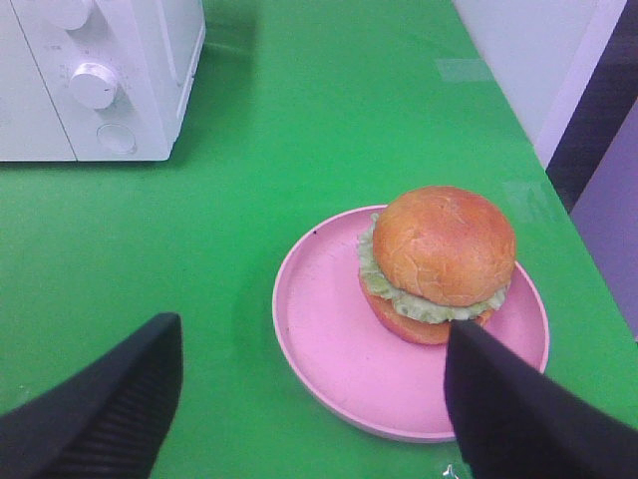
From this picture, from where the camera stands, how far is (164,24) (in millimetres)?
480

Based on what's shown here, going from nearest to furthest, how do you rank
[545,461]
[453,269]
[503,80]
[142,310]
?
1. [545,461]
2. [453,269]
3. [142,310]
4. [503,80]

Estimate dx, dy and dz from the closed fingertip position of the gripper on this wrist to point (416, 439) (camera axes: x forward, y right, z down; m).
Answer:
(0.192, 0.060, 0.105)

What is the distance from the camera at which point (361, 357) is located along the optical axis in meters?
0.372

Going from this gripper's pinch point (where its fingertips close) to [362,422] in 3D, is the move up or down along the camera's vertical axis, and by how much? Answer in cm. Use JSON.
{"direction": "down", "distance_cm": 9.7}

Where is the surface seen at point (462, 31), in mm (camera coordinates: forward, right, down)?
(731, 207, -276)

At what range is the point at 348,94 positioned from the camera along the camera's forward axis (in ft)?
2.025

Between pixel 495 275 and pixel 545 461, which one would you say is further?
pixel 495 275

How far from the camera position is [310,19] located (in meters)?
0.748

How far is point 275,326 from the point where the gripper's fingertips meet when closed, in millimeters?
253

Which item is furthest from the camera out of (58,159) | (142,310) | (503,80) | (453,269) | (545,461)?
(503,80)

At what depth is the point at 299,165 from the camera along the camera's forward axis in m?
0.525

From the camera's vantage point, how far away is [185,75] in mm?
567

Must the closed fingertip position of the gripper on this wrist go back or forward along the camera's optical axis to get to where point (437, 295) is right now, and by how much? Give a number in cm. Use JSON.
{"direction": "forward", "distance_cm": 21.3}

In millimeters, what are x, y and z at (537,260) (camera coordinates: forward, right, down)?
(444, 193, 35)

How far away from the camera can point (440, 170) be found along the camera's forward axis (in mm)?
525

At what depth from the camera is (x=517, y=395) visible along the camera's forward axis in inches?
3.46

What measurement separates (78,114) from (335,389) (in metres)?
0.336

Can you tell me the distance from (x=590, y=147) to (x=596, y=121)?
0.076m

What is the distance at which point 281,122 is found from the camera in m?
0.575

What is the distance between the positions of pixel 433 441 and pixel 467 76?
18.98 inches

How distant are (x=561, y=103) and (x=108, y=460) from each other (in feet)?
1.746

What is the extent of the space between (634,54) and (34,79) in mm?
1250

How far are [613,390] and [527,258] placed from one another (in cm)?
12.4

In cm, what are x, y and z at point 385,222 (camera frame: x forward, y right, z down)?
(35.6, 4.7, 0.1)

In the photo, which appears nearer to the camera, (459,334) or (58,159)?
(459,334)

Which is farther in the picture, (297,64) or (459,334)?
(297,64)
